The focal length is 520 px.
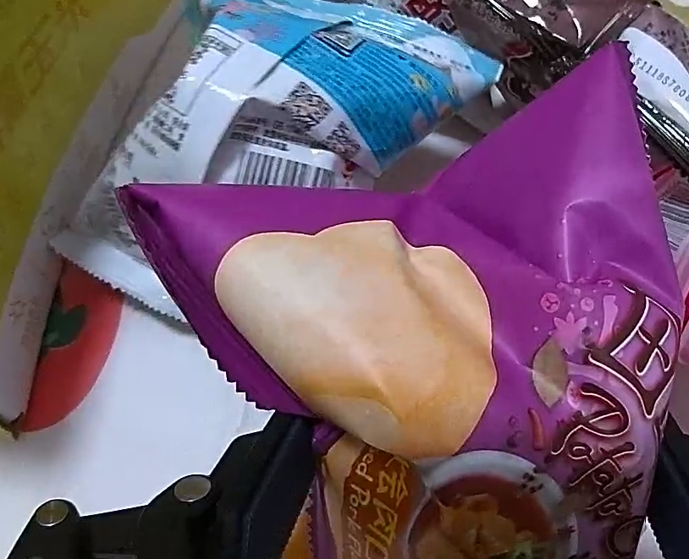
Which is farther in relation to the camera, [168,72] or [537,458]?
[168,72]

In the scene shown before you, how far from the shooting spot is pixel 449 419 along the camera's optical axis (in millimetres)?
77

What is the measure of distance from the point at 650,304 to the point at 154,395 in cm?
14.2

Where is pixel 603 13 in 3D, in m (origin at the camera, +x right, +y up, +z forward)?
(0.082, 0.090, 0.142)

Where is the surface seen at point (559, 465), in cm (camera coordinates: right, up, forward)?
(3.3, -3.0, 7.4)

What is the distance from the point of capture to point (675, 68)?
0.13m

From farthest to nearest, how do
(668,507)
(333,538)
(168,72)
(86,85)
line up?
(168,72) → (86,85) → (333,538) → (668,507)

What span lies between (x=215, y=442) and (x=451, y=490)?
0.304ft

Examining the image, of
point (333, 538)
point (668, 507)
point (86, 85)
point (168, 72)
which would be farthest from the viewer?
point (168, 72)

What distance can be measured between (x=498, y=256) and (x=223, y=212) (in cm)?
4.8

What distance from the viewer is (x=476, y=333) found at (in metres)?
0.08

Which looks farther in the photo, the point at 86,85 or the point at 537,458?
the point at 86,85

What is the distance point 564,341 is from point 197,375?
0.392ft

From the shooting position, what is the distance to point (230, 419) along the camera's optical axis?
0.507 feet

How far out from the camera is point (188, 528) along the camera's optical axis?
0.07 meters

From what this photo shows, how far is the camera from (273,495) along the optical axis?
0.276ft

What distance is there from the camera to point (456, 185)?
0.325 ft

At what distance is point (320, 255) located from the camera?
8.7 centimetres

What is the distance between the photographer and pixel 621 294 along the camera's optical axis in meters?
0.08

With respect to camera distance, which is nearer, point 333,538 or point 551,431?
point 551,431

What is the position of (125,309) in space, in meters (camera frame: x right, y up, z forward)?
(-0.080, -0.011, 0.177)

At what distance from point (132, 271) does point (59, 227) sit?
4.1cm

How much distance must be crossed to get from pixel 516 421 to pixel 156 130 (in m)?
0.12
